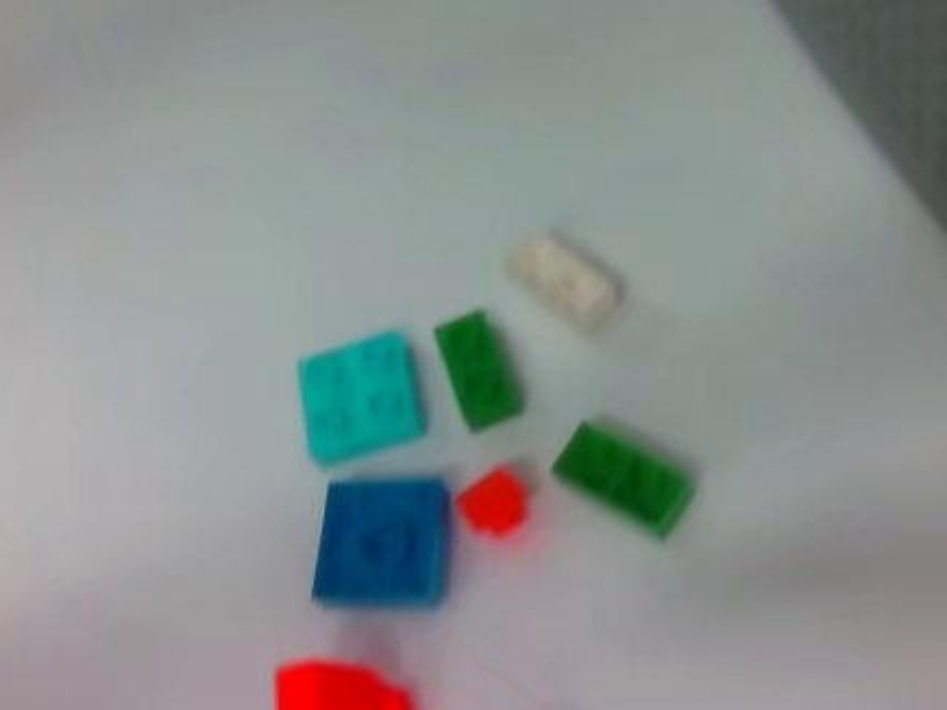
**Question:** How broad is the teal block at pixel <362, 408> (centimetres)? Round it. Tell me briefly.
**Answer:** The physical width of the teal block at pixel <362, 408> comes out to 3 cm.

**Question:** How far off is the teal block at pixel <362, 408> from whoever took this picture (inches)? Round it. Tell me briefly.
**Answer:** Along the camera's viewing axis, the teal block at pixel <362, 408> is 14 in out.

